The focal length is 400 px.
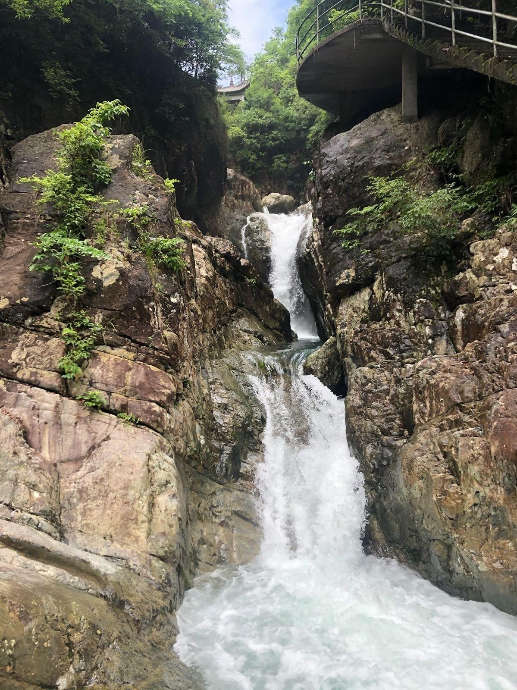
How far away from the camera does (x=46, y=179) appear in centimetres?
731

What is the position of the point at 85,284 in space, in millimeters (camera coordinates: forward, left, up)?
(6742, 2909, 1012)

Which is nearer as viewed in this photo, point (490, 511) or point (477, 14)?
point (490, 511)

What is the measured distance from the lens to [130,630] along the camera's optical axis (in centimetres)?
443

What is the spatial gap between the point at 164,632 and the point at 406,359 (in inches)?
238

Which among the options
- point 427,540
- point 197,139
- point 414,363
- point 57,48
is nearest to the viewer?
point 427,540

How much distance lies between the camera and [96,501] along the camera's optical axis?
534cm

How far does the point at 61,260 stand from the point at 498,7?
1000cm

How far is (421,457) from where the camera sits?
674 centimetres

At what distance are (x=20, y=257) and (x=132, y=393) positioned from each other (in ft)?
10.2

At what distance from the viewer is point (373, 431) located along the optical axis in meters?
8.00

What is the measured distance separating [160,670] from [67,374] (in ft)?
12.8

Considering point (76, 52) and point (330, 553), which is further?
point (76, 52)

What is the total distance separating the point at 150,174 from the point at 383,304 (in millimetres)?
5986

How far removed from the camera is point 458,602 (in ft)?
19.7

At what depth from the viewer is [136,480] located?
5.67 metres

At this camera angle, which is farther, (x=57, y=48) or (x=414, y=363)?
(x=57, y=48)

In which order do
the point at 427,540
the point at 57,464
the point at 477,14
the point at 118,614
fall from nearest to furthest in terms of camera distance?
1. the point at 118,614
2. the point at 57,464
3. the point at 427,540
4. the point at 477,14

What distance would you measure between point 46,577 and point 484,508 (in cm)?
567

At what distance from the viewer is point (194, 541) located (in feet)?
22.0

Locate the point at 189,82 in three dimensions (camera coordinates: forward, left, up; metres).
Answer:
(16.52, 2.83, 10.81)

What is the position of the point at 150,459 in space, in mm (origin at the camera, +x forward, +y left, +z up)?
(5918, 1598, -1690)

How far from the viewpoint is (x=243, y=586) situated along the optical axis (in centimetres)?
644
